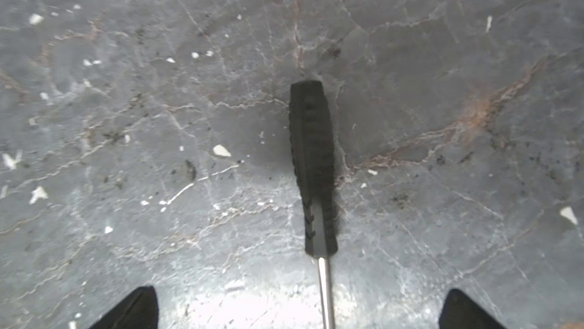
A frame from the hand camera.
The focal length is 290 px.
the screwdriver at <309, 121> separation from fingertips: 6.3 centimeters
